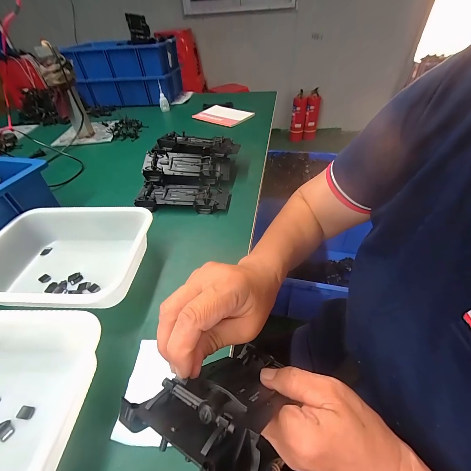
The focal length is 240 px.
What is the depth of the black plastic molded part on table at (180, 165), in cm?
55.2
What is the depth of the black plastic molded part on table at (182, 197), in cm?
51.4
